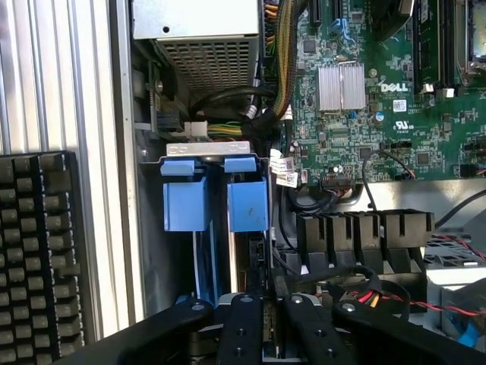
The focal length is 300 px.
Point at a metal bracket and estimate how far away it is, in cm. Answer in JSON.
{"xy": [204, 148], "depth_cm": 15.9}
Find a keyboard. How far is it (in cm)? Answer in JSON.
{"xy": [39, 251], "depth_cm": 29.1}
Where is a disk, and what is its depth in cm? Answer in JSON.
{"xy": [249, 205], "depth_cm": 16.1}
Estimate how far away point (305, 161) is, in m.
0.299
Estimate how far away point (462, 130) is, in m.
0.297
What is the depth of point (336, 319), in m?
0.096
